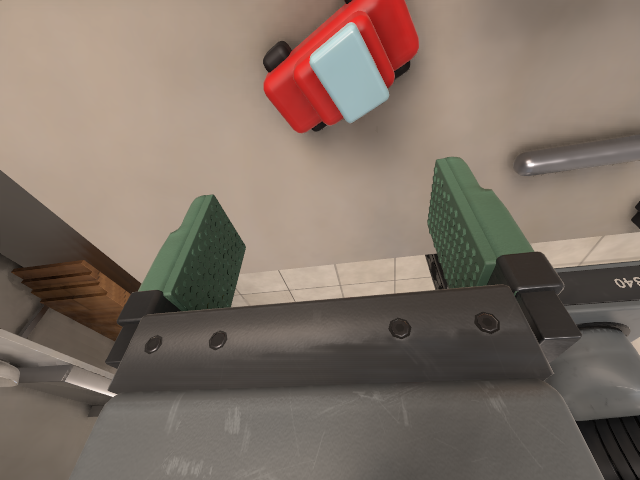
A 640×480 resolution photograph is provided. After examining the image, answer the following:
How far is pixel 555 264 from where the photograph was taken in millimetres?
1835

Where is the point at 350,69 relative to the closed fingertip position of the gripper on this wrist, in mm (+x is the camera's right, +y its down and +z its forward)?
(17, -96, 48)

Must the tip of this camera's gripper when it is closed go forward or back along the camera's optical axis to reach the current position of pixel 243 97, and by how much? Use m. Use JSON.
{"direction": "forward", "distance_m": 0.132}

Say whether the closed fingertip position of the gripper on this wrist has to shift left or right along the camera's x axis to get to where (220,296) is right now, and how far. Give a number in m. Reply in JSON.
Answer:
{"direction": "left", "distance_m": 0.046}

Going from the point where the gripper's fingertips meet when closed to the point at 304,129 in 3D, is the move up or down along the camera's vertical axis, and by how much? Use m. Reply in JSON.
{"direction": "up", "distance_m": 0.085}

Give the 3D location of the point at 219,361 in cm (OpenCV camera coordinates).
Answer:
(-2.3, 2.8, 6.4)

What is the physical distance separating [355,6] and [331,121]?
7.3 cm

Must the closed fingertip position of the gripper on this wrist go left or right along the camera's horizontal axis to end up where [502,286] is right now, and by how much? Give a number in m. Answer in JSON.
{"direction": "right", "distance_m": 0.039}

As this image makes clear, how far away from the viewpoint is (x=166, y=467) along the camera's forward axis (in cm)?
5.1

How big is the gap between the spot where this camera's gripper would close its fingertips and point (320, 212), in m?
0.241

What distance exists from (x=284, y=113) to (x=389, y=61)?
9.3cm

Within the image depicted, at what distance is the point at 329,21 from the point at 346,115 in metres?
0.068

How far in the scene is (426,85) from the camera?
0.826 feet

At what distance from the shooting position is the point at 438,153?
303 millimetres

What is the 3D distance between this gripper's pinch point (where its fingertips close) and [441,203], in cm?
5.0

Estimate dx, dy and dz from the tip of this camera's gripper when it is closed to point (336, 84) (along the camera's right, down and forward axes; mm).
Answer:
(8, -90, 55)

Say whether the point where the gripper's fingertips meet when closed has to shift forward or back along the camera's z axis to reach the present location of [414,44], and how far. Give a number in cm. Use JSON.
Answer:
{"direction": "forward", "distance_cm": 6.8}

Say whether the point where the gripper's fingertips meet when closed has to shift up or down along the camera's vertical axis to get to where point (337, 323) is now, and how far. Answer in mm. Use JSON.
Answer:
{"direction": "down", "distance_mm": 34}

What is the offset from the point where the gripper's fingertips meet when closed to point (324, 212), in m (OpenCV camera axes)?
(0.003, -0.023, 0.240)

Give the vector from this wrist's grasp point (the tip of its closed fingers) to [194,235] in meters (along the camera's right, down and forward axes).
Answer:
(-0.051, 0.013, -0.024)
